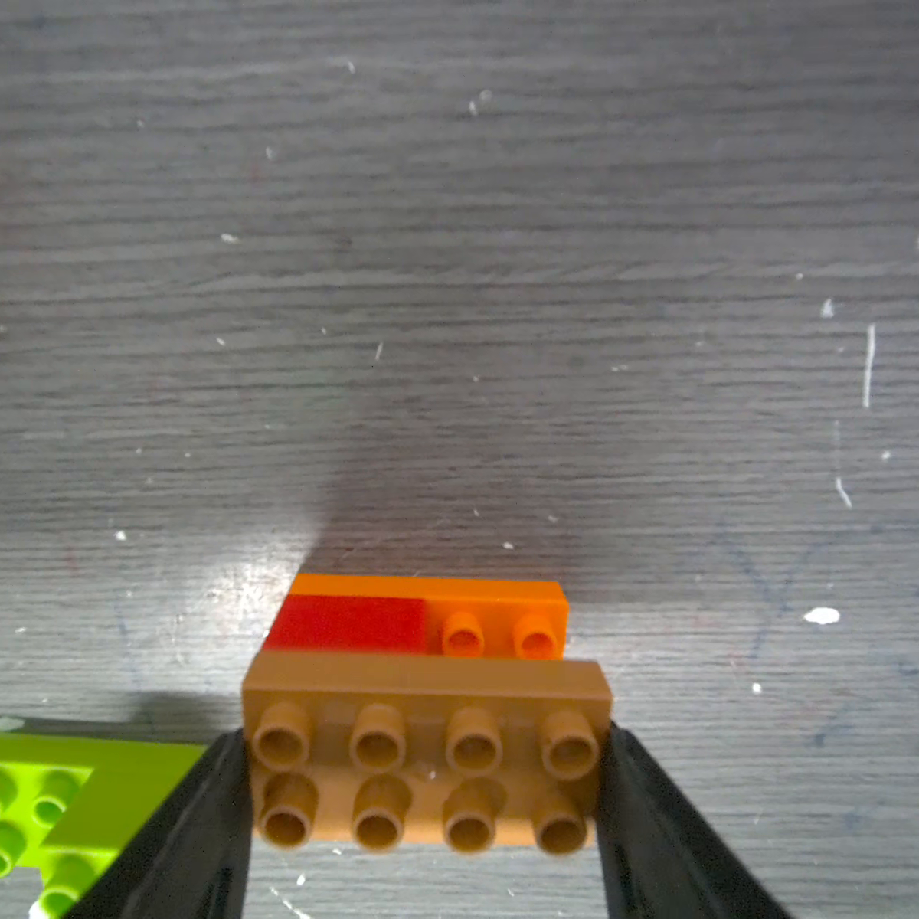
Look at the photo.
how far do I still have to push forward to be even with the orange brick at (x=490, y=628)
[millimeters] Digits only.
20
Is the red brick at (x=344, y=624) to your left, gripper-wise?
yes
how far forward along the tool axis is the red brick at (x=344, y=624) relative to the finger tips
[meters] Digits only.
0.014
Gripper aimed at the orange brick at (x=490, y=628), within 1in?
yes
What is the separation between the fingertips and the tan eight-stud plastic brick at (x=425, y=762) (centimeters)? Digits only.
1.0
